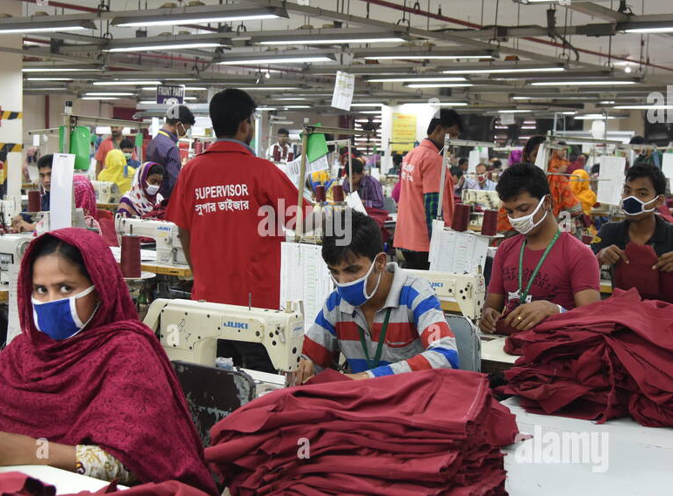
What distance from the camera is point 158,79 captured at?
18615 millimetres

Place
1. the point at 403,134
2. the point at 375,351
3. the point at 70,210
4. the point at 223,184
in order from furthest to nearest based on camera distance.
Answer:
1. the point at 403,134
2. the point at 70,210
3. the point at 223,184
4. the point at 375,351

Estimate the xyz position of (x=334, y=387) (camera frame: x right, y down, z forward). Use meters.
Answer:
(0.00, 0.31, 2.04)

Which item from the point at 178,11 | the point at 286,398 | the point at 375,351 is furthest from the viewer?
the point at 178,11

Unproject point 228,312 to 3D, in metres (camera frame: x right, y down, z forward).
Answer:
(-0.32, 0.19, 2.69)

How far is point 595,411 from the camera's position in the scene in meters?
2.74

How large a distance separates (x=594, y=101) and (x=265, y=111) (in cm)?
1605

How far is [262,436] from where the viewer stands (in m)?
1.98

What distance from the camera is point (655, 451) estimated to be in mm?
2424

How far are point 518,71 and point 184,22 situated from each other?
21.8 ft

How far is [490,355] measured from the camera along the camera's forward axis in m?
3.33

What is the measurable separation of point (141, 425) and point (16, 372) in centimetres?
43

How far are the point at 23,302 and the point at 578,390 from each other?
1581mm

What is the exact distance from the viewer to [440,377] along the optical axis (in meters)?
2.04

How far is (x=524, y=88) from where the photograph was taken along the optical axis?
1911 cm

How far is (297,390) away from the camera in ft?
6.73

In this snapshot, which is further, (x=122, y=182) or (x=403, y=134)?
(x=403, y=134)

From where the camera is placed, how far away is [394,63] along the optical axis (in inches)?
735

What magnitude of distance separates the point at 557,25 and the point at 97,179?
22.4 feet

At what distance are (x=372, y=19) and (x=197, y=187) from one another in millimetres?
9138

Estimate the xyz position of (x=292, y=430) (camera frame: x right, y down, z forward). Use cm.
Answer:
(-10, 39, 196)

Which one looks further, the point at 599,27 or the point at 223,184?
the point at 599,27

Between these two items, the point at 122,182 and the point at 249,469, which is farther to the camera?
the point at 122,182
